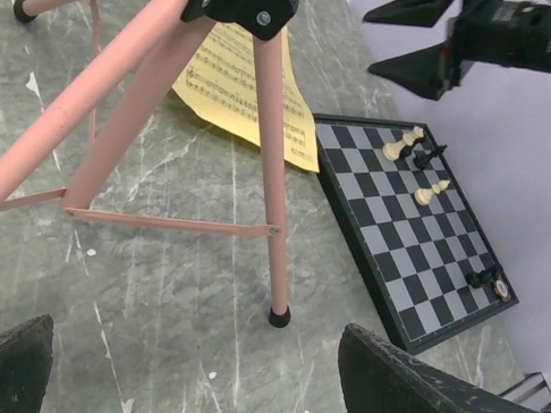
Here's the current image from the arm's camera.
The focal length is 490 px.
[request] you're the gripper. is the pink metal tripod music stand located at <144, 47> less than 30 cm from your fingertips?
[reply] yes
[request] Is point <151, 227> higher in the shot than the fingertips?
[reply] yes
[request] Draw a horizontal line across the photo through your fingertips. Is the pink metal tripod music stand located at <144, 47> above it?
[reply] yes
